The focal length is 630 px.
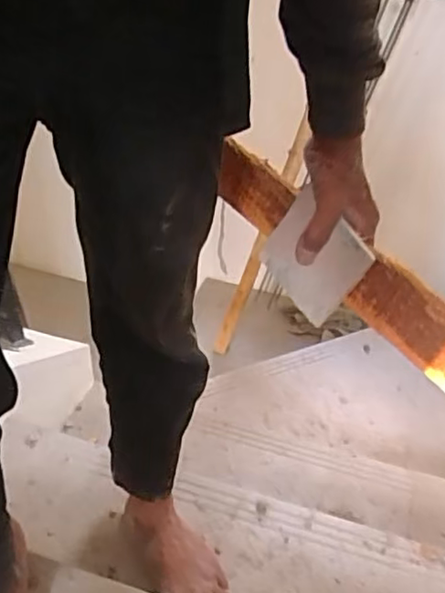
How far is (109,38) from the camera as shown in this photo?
443 mm

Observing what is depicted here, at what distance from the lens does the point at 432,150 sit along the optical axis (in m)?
1.694

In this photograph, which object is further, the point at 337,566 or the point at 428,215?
the point at 428,215

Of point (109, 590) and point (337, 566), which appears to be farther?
point (337, 566)

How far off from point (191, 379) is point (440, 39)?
128.2 cm

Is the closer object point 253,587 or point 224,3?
point 224,3

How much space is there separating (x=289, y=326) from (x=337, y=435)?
619mm

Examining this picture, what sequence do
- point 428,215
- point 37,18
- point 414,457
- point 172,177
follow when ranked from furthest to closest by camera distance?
point 428,215 → point 414,457 → point 172,177 → point 37,18

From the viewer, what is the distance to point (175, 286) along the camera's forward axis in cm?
61.3

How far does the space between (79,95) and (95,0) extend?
0.208ft

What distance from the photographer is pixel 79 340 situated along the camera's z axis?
131.5cm

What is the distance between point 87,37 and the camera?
17.21 inches

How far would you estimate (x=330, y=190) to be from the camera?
58.5cm

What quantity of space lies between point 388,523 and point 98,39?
38.96 inches

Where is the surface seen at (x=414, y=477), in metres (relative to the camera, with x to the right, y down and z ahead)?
(0.384, 0.363, 1.213)

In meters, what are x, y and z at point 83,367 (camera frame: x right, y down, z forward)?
(-0.287, 0.148, 1.311)

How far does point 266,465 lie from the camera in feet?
3.977

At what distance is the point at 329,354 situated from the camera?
1729 millimetres

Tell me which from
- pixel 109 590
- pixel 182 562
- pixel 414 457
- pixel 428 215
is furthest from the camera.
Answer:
pixel 428 215

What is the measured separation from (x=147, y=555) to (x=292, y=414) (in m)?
0.766

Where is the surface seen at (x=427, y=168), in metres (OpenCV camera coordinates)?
(0.560, -0.350, 1.721)

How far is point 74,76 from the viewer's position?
449 millimetres

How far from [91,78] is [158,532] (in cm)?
61.7
